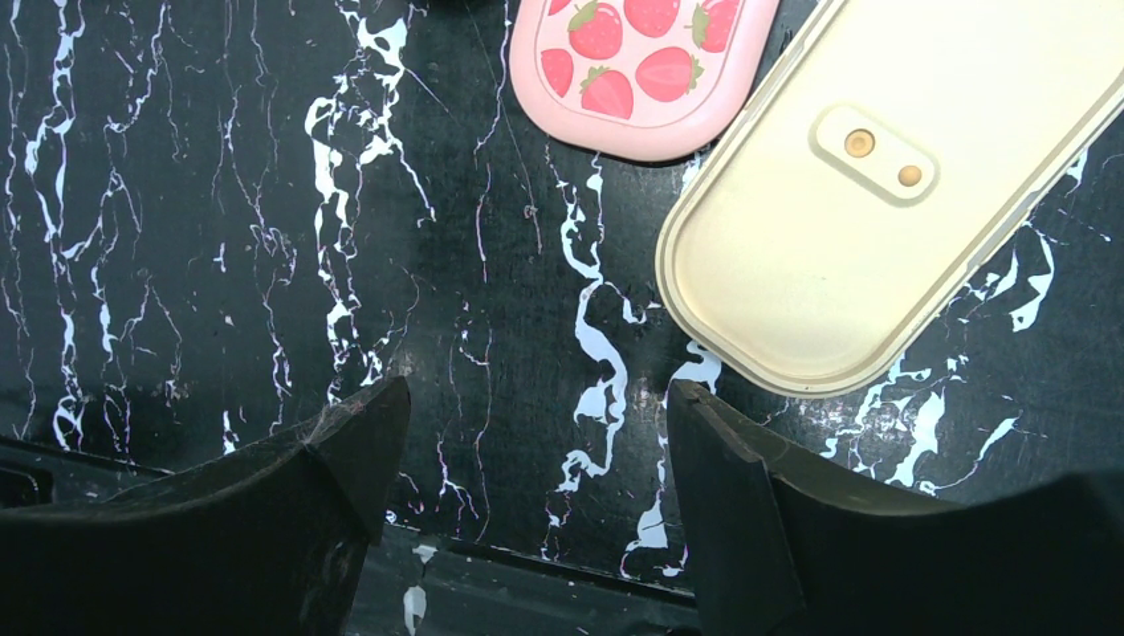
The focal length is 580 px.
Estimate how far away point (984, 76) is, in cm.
19.8
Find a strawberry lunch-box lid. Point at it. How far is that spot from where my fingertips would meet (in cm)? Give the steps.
Where the fingertips would meet: at (532, 392), depth ≈ 14.9 cm
Strawberry lunch-box lid: at (634, 69), depth ≈ 23.0 cm
Forward = object depth − fingertip depth = 23.0 − 14.9 = 8.1 cm
Right of the fingertips ≈ 3.6 cm
Down from the fingertips ≈ -12.0 cm
Straight-line distance = √(forward² + right² + down²) = √(8.1² + 3.6² + (-12.0)²) = 14.9 cm
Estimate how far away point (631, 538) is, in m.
0.259
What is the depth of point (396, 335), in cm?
28.6
